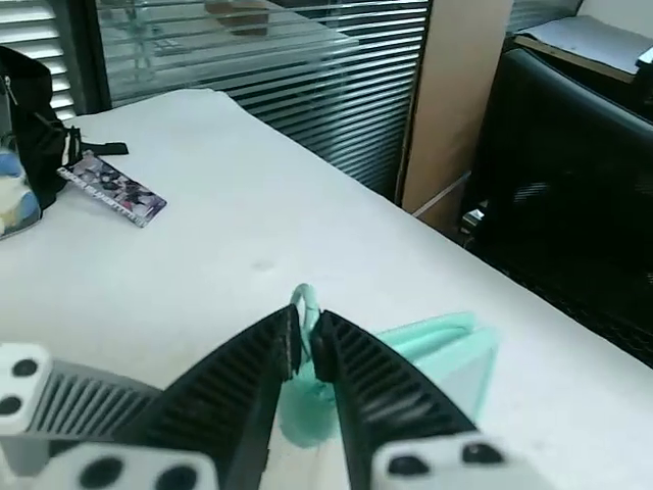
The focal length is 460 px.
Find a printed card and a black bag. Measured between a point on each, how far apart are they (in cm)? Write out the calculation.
Printed card: at (113, 189), depth ≈ 51.7 cm
Black bag: at (26, 123), depth ≈ 44.6 cm
Difference in the image plane ≈ 7.6 cm
Depth difference = 51.7 - 44.6 = 7.1 cm
Distance = √(difference in the image plane² + depth difference²) = √(7.6² + 7.1²) = 10.4 cm
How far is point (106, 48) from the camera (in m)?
0.684
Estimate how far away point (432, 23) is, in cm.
114.7
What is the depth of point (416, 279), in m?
0.503
